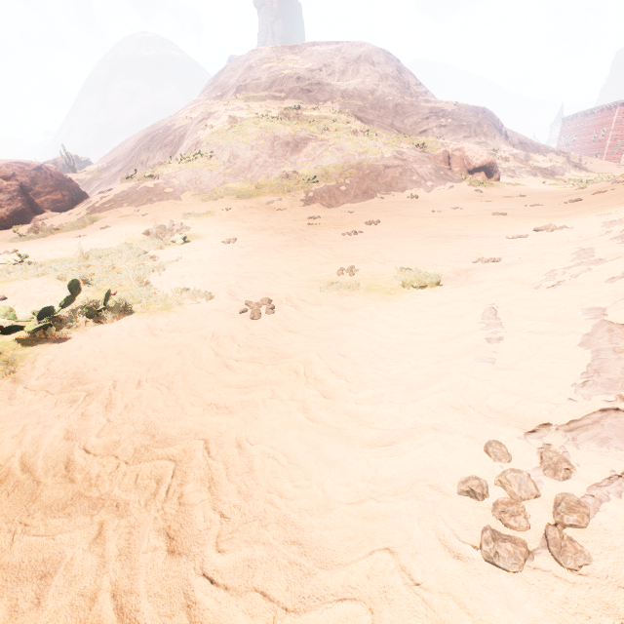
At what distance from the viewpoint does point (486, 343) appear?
9.00 feet

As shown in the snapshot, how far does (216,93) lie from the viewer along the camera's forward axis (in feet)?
179

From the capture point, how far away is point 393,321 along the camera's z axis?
379 centimetres

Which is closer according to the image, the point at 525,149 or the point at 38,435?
the point at 38,435

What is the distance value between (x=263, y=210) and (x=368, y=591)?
46.2 ft

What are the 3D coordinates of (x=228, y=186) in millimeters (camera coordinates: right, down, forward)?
(-4638, -6971, 17359)

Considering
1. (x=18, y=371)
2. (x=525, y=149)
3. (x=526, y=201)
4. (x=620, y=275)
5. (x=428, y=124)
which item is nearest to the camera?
(x=620, y=275)

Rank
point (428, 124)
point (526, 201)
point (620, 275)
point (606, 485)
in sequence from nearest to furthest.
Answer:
1. point (606, 485)
2. point (620, 275)
3. point (526, 201)
4. point (428, 124)

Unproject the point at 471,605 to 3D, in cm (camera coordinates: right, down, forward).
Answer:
(60, 110, 117)

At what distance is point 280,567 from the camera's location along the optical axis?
1.48 meters

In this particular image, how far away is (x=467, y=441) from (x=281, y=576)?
123 cm

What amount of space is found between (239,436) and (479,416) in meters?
1.64

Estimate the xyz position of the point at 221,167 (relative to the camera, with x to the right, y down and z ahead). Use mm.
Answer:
(-5361, -8607, 18547)

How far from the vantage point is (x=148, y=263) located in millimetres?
7703

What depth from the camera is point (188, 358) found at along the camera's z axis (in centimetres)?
336

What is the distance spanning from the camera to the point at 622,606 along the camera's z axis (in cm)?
102

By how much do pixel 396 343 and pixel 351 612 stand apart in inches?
89.6

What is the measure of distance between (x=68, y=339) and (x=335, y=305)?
11.5 feet

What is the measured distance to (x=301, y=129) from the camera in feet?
76.2

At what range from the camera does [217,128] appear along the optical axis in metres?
24.4

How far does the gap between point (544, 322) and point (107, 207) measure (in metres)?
18.6

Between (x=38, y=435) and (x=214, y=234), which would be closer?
(x=38, y=435)

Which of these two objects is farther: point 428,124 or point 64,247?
point 428,124
